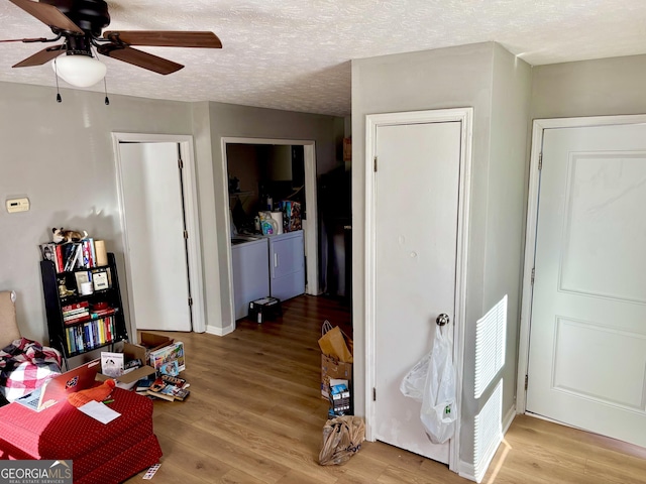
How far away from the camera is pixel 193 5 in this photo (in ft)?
5.68

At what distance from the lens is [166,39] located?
163cm

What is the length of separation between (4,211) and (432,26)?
3.02 meters

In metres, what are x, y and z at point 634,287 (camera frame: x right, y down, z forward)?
(1.82, 0.27, 2.77)

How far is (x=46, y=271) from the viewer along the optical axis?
3.41 m

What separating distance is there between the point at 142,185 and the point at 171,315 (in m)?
1.34

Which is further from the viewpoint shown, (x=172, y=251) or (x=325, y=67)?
(x=172, y=251)

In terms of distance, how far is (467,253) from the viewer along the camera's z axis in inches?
97.0

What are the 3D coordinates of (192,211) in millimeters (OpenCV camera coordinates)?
(-1277, -301, 4617)

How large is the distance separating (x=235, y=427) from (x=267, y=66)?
234 cm

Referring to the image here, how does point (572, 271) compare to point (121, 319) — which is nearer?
point (572, 271)

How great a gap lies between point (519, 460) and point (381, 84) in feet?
7.59

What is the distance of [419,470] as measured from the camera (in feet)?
8.85

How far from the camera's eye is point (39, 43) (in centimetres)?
229

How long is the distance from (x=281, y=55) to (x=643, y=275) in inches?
94.6

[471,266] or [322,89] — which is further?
[322,89]

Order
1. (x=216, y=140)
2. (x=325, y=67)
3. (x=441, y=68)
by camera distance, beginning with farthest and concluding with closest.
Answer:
1. (x=216, y=140)
2. (x=325, y=67)
3. (x=441, y=68)

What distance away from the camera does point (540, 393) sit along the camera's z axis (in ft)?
10.5

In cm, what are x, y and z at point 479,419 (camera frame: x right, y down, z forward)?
(87, 99, 262)

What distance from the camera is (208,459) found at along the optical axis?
2848 millimetres

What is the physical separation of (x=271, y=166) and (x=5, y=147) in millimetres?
3540

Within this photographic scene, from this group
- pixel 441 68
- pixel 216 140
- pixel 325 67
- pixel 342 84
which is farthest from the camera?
pixel 216 140

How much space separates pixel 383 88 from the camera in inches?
101
